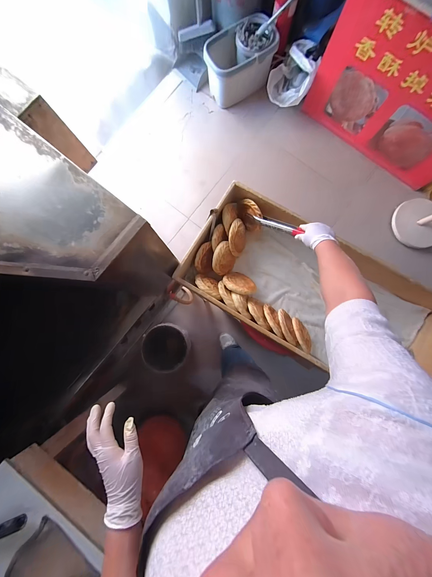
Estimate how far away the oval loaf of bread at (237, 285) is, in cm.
76.0
